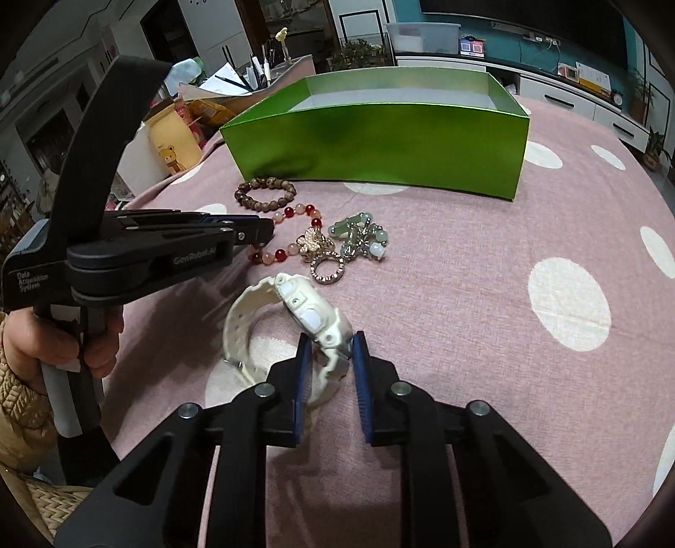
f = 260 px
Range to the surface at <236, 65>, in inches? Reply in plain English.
Measured from the camera, the surface at <236, 65> is 75.2 in away.
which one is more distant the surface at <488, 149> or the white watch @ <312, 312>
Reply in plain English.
Of the two, the surface at <488, 149> and the white watch @ <312, 312>, the farther is the surface at <488, 149>.
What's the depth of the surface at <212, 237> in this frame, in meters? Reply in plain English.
The distance between the lens and the surface at <212, 237> is 0.112 m.
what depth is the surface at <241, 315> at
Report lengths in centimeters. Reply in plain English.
In this image, the depth of the surface at <241, 315> is roughly 13.2 cm.
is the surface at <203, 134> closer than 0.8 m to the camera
Yep
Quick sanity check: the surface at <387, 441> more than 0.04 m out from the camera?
Yep
